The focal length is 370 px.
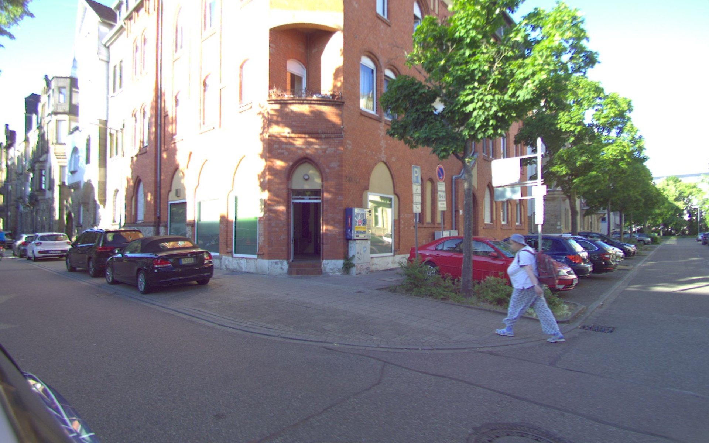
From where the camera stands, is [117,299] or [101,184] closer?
[117,299]

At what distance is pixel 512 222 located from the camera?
2408 cm

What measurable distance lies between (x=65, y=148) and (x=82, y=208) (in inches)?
426

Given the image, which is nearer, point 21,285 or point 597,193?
point 21,285

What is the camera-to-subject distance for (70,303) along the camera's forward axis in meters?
8.36

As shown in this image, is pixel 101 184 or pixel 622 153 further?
pixel 101 184

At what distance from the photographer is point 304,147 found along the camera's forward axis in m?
12.2

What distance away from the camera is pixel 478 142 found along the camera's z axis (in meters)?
9.08

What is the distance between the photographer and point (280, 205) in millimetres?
12074

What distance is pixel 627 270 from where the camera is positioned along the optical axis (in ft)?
51.9

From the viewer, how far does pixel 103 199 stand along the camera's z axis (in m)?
23.5

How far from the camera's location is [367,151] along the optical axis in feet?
43.4

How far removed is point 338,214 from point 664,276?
12.2m

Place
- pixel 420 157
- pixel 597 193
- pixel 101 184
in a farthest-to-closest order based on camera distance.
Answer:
pixel 597 193
pixel 101 184
pixel 420 157

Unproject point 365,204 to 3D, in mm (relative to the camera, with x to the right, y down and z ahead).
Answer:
(597, -540, 13185)

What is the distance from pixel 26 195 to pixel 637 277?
56.8 metres

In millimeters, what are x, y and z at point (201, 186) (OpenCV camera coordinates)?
(-6129, -1368, 15263)

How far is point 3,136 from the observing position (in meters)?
56.6

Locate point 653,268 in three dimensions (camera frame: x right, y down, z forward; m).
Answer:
(13.93, 2.13, 16.89)

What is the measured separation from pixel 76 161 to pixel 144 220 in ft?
48.8

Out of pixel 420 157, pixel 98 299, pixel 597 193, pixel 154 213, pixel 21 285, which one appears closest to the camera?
pixel 98 299

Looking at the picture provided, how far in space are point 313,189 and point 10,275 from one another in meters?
11.8

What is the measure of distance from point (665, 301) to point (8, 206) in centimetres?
7412
